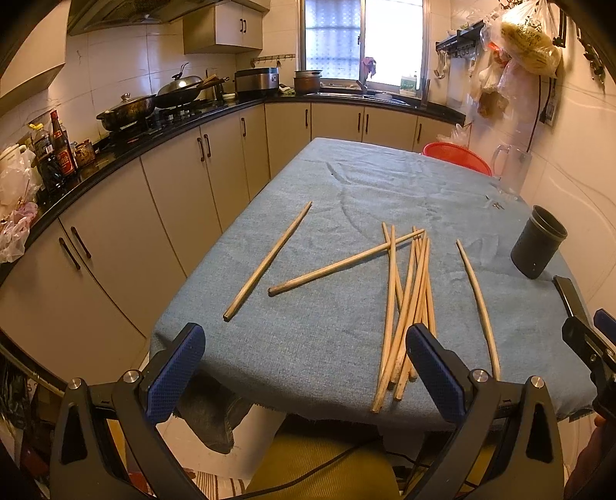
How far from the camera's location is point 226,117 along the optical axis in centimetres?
110.9

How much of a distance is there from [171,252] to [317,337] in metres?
0.988

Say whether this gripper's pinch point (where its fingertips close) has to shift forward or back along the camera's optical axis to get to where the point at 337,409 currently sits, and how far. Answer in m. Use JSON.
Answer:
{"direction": "forward", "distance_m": 0.037}

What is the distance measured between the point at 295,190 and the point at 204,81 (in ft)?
3.889

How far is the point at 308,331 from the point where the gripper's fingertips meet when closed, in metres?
0.095

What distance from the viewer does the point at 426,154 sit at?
2.789 feet

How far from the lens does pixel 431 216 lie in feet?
1.218

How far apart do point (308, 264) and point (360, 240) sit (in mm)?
85

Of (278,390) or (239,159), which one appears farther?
(239,159)

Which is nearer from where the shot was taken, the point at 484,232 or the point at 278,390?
the point at 278,390

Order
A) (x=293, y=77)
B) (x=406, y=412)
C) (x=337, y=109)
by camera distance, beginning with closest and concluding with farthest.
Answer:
(x=406, y=412) → (x=337, y=109) → (x=293, y=77)

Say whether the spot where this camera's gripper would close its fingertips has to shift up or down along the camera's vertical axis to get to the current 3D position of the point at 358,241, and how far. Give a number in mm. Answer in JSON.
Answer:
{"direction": "up", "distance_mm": 55}

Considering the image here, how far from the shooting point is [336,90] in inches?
66.12

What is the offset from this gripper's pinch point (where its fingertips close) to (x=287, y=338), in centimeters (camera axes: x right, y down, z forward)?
(-1.7, 4.3, 8.2)

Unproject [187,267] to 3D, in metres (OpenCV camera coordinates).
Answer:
(-0.602, 0.055, 1.101)

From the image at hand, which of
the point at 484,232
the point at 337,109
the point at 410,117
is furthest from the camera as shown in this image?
the point at 337,109

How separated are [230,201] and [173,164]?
0.559m

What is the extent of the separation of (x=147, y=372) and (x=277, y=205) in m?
0.340

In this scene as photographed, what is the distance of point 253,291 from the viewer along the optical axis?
25.4 centimetres

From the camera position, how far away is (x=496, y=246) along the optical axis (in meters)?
0.317

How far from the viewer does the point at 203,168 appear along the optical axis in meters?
1.058

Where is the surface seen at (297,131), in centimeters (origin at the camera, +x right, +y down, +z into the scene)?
(-6.1, -91.6, 156.7)

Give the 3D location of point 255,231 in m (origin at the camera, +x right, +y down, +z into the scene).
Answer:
(-0.071, -0.035, 0.329)

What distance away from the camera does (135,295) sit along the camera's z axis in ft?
2.538

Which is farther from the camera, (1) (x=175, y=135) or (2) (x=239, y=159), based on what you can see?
(2) (x=239, y=159)

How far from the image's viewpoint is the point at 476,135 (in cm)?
98.6

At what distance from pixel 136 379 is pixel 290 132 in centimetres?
180.5
